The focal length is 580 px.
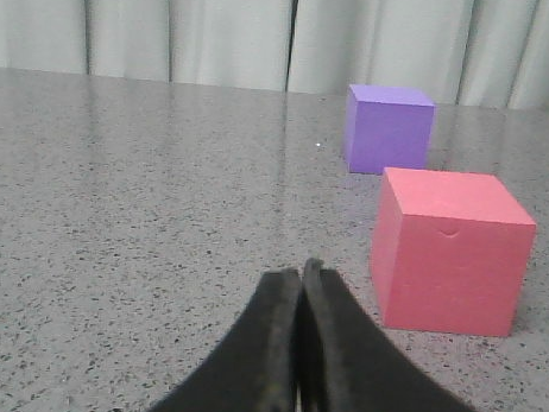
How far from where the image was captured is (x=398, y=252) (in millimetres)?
261

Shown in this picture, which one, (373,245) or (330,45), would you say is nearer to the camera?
(373,245)

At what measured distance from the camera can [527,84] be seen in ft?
2.28

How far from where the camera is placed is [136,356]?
0.819 feet

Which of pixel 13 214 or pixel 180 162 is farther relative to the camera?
pixel 180 162

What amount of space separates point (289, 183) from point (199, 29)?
34.3 cm

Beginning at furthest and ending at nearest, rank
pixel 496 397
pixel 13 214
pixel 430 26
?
pixel 430 26, pixel 13 214, pixel 496 397

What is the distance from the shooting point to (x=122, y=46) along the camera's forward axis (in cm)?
69.9

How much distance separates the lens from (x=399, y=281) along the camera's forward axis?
0.27 m

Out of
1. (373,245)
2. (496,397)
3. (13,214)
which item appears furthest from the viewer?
(13,214)

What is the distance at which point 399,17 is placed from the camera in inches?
26.42

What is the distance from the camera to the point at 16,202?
37.7 centimetres

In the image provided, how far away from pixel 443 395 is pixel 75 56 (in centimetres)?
71.1

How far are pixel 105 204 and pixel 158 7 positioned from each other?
0.38 meters

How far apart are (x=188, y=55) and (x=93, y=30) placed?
0.11 metres

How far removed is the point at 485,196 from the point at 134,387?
0.18m

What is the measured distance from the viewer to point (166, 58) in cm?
70.9

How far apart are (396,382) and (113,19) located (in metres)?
0.70

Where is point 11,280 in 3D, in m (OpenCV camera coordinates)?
(-0.129, 0.036, 0.296)

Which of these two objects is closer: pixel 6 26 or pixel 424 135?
pixel 424 135

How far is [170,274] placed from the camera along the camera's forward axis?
309 millimetres

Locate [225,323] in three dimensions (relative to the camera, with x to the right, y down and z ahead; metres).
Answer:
(-0.023, 0.054, 0.273)

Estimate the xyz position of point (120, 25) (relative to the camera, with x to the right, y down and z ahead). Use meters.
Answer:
(-0.181, -0.213, 0.688)
